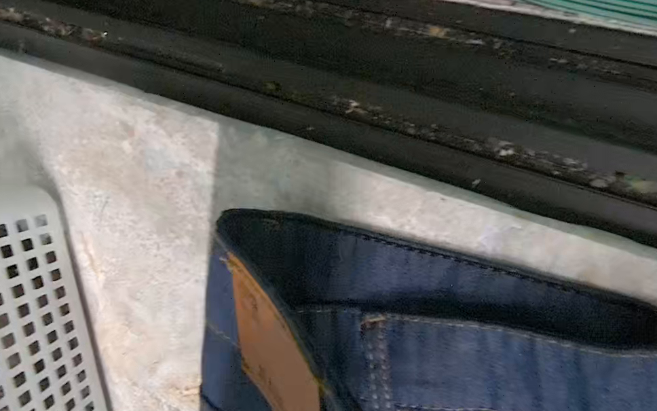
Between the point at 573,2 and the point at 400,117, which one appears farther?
the point at 400,117

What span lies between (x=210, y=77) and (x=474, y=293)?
0.520ft

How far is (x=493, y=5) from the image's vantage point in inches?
7.33

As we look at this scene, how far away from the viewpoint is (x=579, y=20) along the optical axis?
0.18 meters

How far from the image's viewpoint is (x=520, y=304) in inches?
6.93

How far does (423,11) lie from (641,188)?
10.4cm

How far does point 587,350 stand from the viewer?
159 mm

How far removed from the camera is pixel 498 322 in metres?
0.17

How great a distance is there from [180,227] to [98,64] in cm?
9.7

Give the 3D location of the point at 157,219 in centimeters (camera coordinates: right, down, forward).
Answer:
(-9.6, 0.8, 25.3)

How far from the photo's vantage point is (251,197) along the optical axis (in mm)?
227

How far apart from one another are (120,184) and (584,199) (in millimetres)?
231

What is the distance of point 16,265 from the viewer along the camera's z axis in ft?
0.80

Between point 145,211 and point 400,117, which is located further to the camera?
point 145,211

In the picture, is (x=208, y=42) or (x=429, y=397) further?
(x=208, y=42)

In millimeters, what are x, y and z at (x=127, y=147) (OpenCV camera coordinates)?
(-112, -29, 253)

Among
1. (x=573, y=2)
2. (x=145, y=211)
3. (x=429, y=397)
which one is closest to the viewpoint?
(x=573, y=2)

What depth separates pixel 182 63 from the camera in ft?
0.78

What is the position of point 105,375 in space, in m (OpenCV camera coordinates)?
(-0.150, 0.107, 0.293)

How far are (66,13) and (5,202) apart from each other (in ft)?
0.35

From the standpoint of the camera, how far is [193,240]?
24.7 cm

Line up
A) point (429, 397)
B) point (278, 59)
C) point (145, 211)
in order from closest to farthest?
point (429, 397)
point (278, 59)
point (145, 211)

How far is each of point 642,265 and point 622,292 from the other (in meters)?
0.01
